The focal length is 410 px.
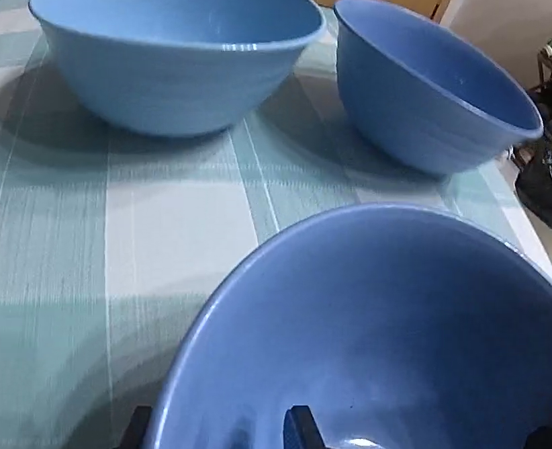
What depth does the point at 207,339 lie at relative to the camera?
0.086m

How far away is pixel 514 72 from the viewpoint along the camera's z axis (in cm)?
165.8

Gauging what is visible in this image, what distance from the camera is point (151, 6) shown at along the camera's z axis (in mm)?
256

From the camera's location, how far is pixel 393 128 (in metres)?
0.249

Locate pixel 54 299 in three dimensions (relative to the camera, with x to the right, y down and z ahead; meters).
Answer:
(-0.095, 0.029, 0.157)

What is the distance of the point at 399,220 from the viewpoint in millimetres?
129

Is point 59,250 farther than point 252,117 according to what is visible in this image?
No

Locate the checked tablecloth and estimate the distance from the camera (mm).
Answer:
(25, 240), 171 mm

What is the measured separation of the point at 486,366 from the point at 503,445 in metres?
0.036

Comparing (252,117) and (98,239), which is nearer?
(98,239)

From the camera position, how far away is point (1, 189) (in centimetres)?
18.6

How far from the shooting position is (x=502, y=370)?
5.69 inches

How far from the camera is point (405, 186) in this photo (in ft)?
0.925

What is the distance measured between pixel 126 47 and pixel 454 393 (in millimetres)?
195

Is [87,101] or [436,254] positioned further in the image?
[87,101]

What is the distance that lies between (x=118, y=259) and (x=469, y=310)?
0.499ft

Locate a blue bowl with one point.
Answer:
(415,348)

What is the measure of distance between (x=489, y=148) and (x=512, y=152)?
139.1cm

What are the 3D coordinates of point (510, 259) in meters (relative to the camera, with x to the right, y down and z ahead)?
(0.087, 0.008, 0.135)
